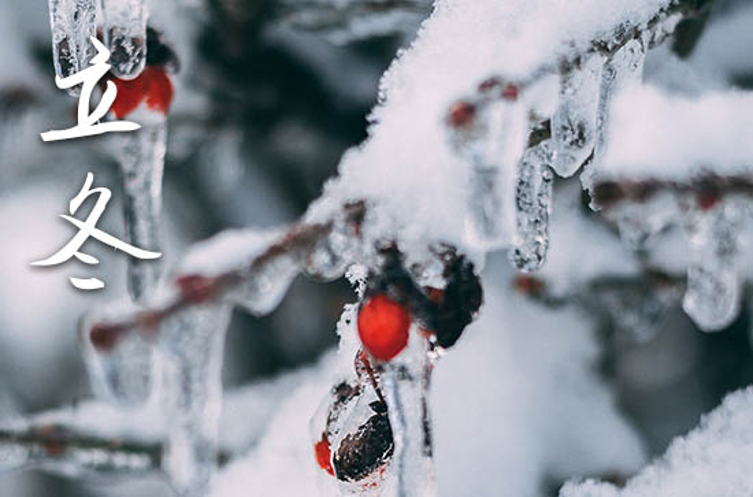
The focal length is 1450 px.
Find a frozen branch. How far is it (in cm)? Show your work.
Position in the image: (218, 282)
Opposite edges: (92, 342), (363, 208)
Apparent size = √((363 − 92)² + (342 − 208)²) = 302 px
Real size ≈ 3.1 cm
Depth = focal length × real size / apparent size = 1450 × 3.1 / 302 = 14.9 cm
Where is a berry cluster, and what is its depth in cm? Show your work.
Position in the image: (416, 306)
Opposite edges: (359, 325), (479, 284)
Apparent size = √((479 − 359)² + (325 − 284)²) = 127 px
Real size ≈ 1.3 cm
Depth = focal length × real size / apparent size = 1450 × 1.3 / 127 = 14.8 cm
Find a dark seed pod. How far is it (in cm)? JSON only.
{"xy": [457, 301], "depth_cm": 14.4}
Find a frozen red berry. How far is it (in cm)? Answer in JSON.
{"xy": [144, 92], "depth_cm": 18.7}
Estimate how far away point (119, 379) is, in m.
0.18
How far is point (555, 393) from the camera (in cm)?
24.5
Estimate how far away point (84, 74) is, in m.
0.19
